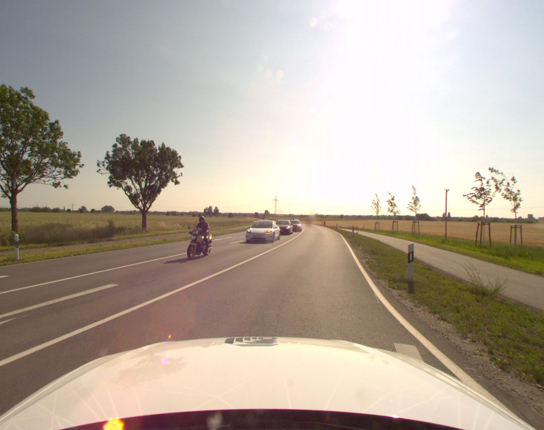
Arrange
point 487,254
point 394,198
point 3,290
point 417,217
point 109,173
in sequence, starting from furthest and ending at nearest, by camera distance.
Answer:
point 394,198 → point 417,217 → point 109,173 → point 487,254 → point 3,290

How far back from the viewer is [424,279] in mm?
8445

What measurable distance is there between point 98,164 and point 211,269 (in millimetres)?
23913

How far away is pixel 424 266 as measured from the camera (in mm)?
11656

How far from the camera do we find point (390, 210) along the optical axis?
46.1 m

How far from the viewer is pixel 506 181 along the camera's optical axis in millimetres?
26602

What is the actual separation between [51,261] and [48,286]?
561cm

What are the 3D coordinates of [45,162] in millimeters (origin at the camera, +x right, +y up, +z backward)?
(-13519, 3105, -17878)

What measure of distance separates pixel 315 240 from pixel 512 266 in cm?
1165

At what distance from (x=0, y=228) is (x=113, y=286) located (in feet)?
74.3

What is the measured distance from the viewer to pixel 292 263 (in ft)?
36.4

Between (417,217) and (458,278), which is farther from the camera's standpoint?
(417,217)

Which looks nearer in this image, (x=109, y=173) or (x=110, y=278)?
(x=110, y=278)

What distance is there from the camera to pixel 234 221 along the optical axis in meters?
69.3

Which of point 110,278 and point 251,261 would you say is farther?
point 251,261

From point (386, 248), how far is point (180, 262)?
11.9m

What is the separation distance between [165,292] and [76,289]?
1950 millimetres

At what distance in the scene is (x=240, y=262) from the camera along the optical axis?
11219mm

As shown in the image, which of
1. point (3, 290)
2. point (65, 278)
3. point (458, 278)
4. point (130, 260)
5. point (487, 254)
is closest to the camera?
point (3, 290)

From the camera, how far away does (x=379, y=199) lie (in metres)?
56.3

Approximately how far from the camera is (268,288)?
697 centimetres

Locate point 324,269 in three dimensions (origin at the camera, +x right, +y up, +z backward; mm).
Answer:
(1554, -1626, -9765)

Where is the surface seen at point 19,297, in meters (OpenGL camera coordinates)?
(-4.82, -1.55, -5.67)
